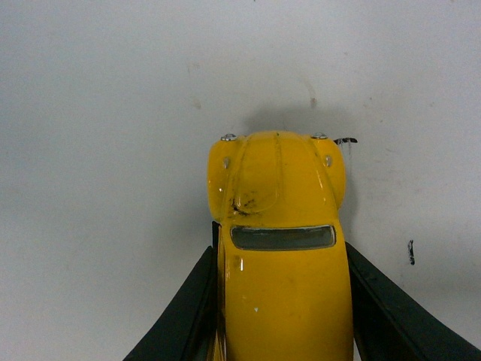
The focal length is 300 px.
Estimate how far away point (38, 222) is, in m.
0.115
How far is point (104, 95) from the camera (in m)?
0.125
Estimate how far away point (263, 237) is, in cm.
8.2
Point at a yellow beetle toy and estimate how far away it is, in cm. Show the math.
Location: (279, 249)
Endpoints: (218, 249), (344, 244)
Apparent size = √((344 − 218)² + (249 − 244)²) = 126 px
Real size ≈ 3.5 cm
Distance = focal length × real size ÷ apparent size = 300 × 3.5 ÷ 126 = 8.3 cm
